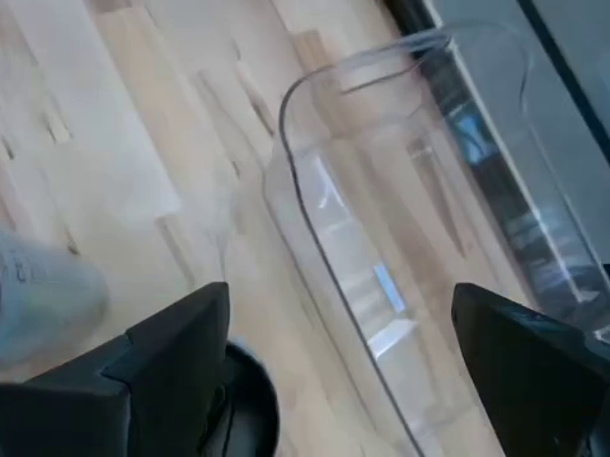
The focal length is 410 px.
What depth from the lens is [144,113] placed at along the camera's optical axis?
0.935 feet

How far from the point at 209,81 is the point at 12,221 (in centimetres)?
15.9

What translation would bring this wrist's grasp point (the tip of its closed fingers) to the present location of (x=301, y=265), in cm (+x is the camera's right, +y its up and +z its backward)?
(-1.2, -0.8, -18.8)

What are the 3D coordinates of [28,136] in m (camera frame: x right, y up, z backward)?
(-0.177, 0.059, -0.262)

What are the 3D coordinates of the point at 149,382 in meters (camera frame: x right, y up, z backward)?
(-0.024, -0.024, -0.064)

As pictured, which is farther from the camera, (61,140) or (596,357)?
(61,140)

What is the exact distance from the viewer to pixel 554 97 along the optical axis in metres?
1.54

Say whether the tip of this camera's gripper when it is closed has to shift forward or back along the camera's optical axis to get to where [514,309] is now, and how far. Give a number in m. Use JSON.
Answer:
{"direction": "back", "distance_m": 0.022}

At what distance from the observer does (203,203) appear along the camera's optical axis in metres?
0.29

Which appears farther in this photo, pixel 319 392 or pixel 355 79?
pixel 355 79

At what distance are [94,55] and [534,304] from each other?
1.277ft

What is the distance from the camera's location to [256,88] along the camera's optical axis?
0.31 m

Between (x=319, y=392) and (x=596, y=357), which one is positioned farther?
(x=319, y=392)

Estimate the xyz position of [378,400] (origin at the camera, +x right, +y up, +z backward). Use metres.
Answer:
(0.052, -0.124, -0.295)

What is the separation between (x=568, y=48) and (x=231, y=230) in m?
1.85

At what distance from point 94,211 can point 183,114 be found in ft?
0.29

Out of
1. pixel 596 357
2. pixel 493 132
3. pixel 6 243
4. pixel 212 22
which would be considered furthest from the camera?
pixel 493 132

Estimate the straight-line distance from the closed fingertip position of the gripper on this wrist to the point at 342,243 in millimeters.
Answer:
201

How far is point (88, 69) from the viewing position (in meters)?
0.28

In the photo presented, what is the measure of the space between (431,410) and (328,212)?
0.17 metres

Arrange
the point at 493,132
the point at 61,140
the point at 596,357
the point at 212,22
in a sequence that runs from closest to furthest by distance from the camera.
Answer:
the point at 596,357, the point at 61,140, the point at 212,22, the point at 493,132

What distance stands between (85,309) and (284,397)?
0.459 feet

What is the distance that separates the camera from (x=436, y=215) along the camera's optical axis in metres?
0.34

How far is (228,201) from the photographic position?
11.45 inches

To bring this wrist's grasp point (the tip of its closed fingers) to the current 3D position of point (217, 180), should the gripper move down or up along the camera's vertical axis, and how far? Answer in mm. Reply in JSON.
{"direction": "up", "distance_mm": 53}

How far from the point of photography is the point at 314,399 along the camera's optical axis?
284mm

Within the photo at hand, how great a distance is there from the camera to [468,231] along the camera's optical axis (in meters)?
0.34
